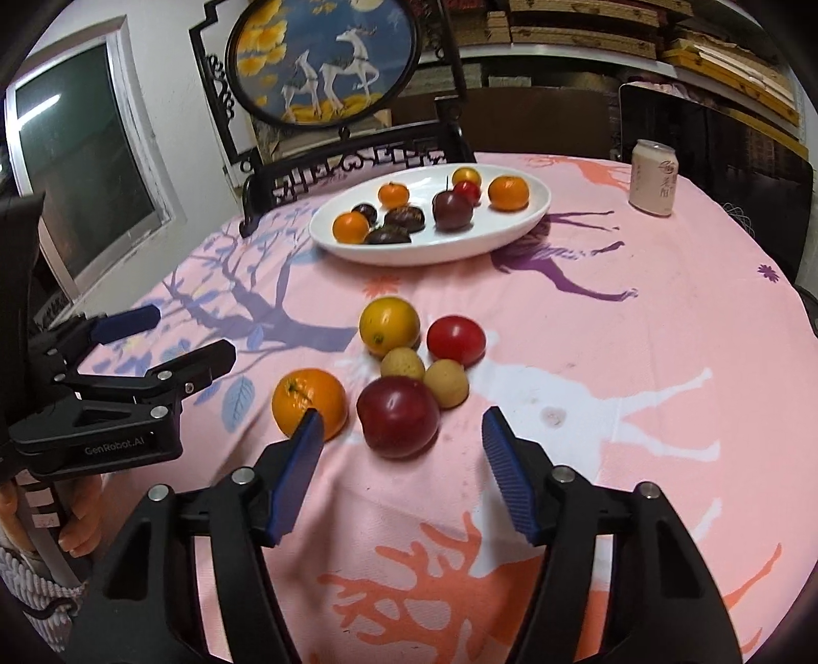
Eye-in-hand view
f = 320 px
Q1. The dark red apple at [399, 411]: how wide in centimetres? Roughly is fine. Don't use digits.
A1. Three centimetres.

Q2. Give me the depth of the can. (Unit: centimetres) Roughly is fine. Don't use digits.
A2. Twenty-six centimetres.

